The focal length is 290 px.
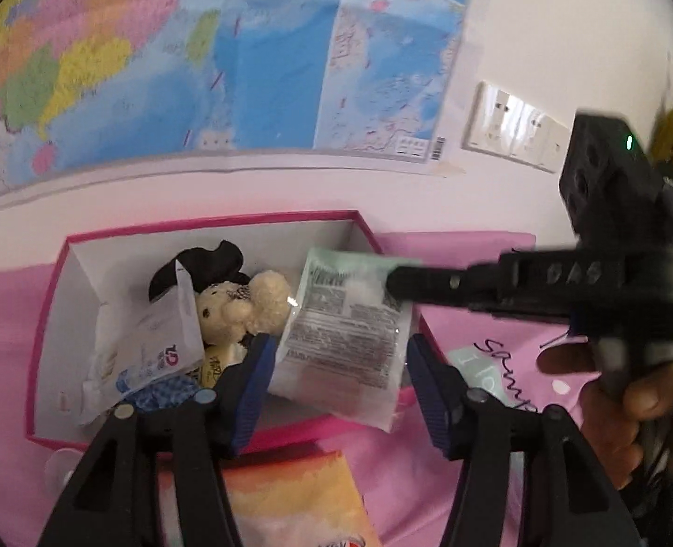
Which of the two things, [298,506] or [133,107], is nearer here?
[298,506]

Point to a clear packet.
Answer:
(347, 330)

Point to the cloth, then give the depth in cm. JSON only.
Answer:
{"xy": [492, 330], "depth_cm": 32.8}

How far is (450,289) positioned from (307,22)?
22.4cm

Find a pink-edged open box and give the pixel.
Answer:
[52,311]

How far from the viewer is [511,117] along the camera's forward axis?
0.912 feet

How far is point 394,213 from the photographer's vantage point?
33.8 centimetres

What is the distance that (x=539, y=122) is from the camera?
0.293m

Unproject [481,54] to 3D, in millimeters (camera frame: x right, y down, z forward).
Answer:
(155, -236, 213)

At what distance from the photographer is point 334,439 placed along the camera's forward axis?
0.698 ft

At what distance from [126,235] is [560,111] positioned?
1.886 ft

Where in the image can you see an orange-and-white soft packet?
[305,521]

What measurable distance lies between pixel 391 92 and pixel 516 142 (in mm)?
209

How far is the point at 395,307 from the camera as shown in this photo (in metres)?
0.160

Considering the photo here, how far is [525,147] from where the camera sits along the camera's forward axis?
1.048ft

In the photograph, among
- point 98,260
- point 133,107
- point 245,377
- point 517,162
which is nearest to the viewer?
point 245,377

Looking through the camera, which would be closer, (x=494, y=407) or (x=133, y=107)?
(x=494, y=407)

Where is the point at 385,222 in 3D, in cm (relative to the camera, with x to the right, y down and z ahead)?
(5.9, -6.2, 34.3)

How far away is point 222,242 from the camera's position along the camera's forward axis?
236mm

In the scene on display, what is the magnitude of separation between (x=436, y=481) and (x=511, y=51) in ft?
1.498

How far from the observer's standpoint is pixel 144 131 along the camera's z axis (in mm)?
179

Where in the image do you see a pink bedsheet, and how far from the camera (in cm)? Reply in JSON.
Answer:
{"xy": [398, 451], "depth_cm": 21.0}
